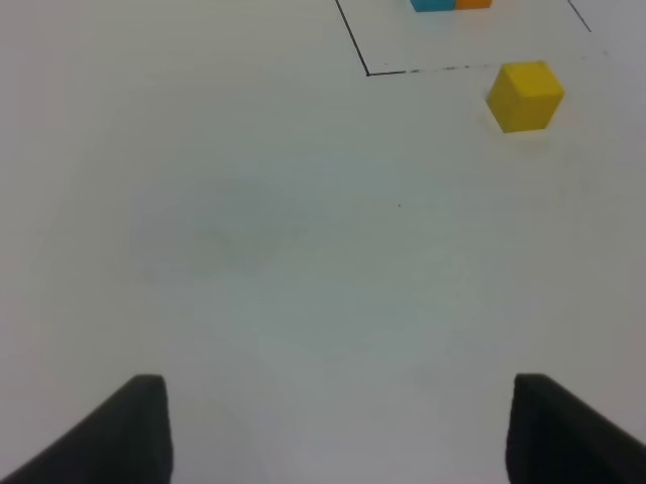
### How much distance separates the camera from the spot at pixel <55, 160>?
~17.3 inches

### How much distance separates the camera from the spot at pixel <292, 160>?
~17.9 inches

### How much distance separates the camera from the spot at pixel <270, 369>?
~14.3 inches

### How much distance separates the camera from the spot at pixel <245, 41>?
~20.7 inches

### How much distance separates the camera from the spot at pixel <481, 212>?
~17.4 inches

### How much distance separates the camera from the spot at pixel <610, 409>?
~14.4 inches

